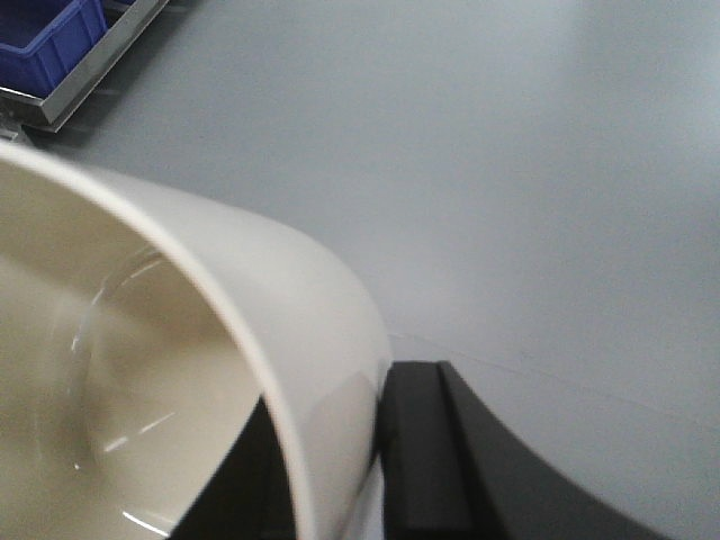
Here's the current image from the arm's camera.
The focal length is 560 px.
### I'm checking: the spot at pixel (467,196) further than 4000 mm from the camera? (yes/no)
no

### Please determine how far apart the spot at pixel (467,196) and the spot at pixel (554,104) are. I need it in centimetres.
41.9 cm

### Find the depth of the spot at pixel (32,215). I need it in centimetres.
13.3 cm

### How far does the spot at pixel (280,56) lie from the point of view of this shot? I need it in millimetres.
1793 mm

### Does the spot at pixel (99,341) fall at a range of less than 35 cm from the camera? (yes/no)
yes

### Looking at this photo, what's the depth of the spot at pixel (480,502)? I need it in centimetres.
7.3 cm

